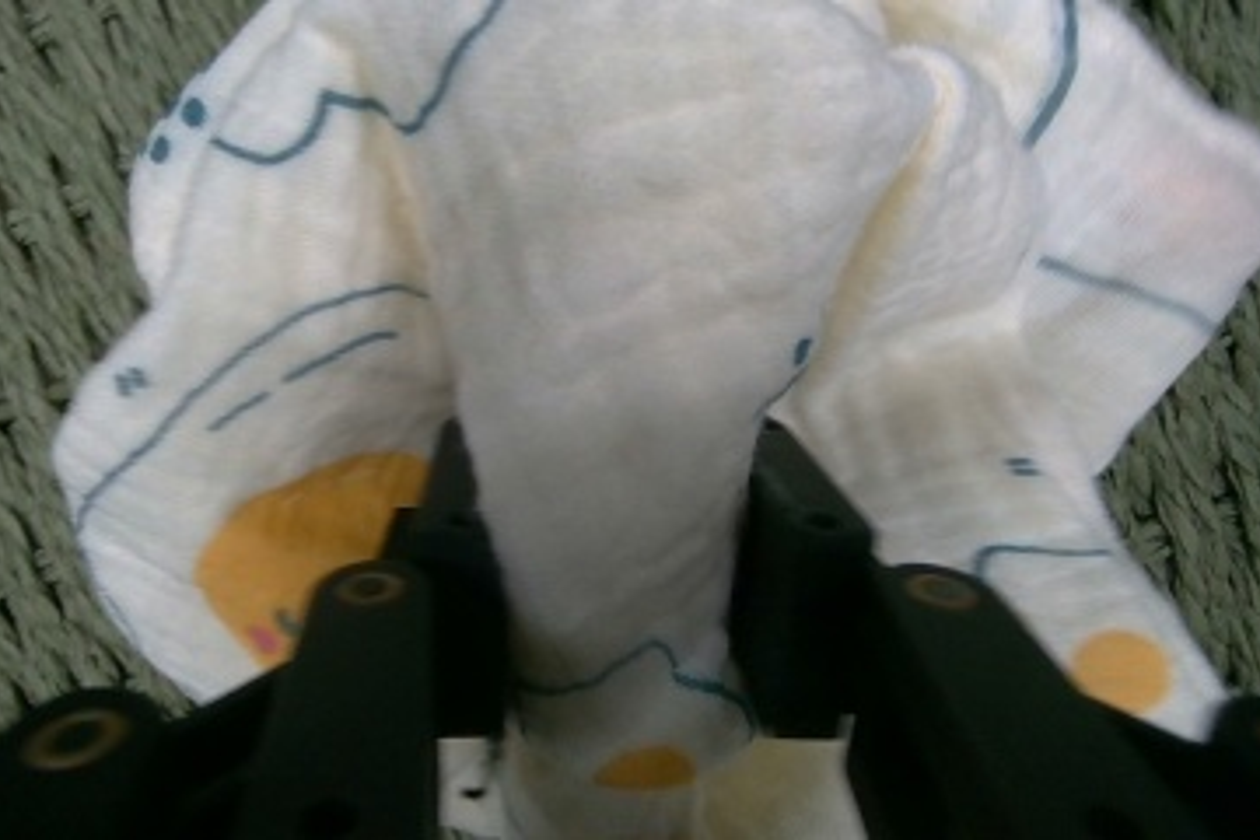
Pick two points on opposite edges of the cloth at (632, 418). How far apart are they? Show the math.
True size ≈ 13.2 cm
Edges: (71, 418), (1135, 418)
Size in the image = 1135 - 71 = 1064 px
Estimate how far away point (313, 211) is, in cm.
8.7
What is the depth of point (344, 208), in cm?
8.6
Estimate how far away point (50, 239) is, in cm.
11.7
